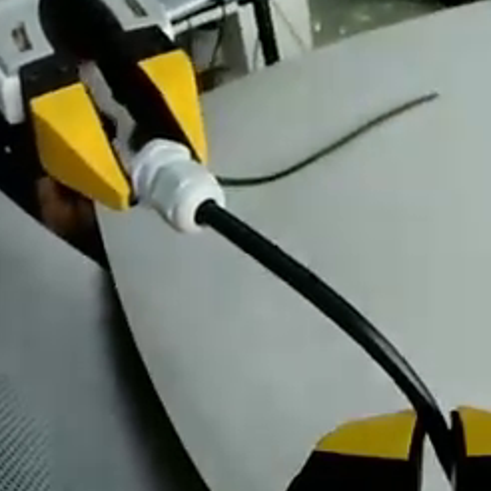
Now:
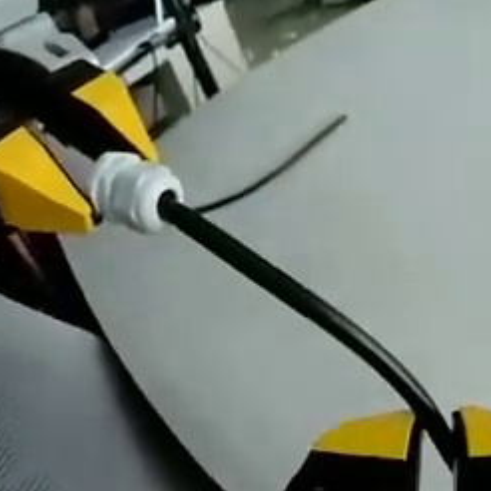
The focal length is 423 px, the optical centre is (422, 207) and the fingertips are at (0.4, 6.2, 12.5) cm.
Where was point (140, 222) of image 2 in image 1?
[176, 222]
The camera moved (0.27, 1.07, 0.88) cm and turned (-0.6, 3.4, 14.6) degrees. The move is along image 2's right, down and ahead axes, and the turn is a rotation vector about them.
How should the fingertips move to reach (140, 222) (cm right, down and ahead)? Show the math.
Same point in image 1: (176, 222)
Lens distortion: too large to triangulate
Depth by eye ≈ 9.4 cm
Right of the camera ≈ -7.5 cm
Down from the camera ≈ 0.4 cm
From the fingertips = (right, down, depth) − fingertips = (-7.5, 0.4, 9.4) − (0.4, 6.2, 12.5) = (-7.9, -5.8, -3.1) cm
Between the fingers? no
